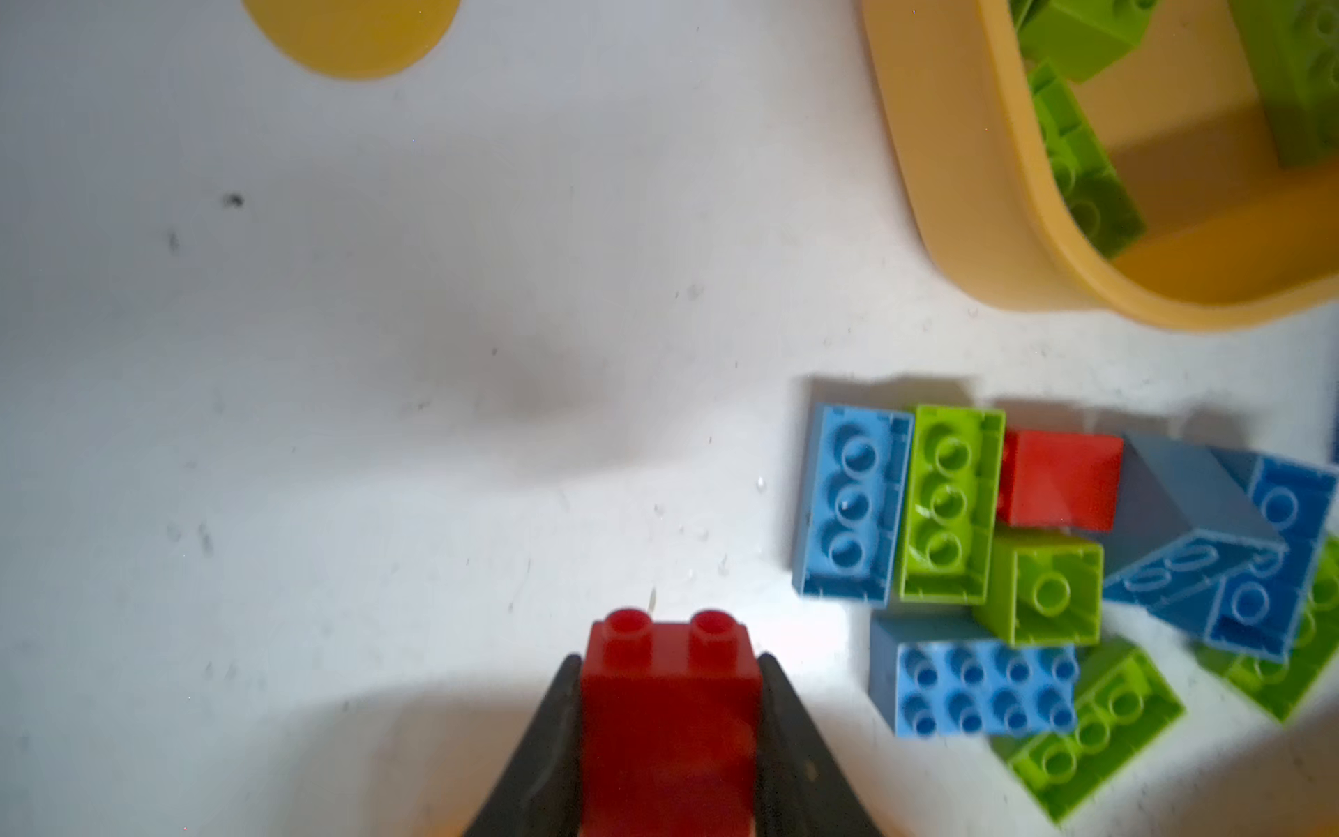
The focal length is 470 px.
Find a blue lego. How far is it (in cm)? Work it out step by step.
Position in the image: (848, 515)
Edge pixels: (800, 496), (902, 510)
Apparent size = √((902 - 800)² + (510 - 496)²) = 103 px
Real size ≈ 3.6 cm
Depth = focal length · real size / apparent size = 470 · 3.6 / 103 = 16.4 cm
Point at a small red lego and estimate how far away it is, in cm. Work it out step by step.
Position in the image: (1062, 469)
Edge pixels: (1001, 477), (1117, 485)
Apparent size = √((1117 - 1001)² + (485 - 477)²) = 116 px
Real size ≈ 4.2 cm
Depth = focal length · real size / apparent size = 470 · 4.2 / 116 = 17.0 cm
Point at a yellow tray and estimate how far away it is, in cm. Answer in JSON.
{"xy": [1224, 213], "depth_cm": 17.0}
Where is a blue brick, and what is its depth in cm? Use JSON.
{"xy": [1188, 533], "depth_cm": 14.4}
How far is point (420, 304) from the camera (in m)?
0.162
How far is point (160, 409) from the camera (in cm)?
16.1
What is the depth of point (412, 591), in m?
0.169
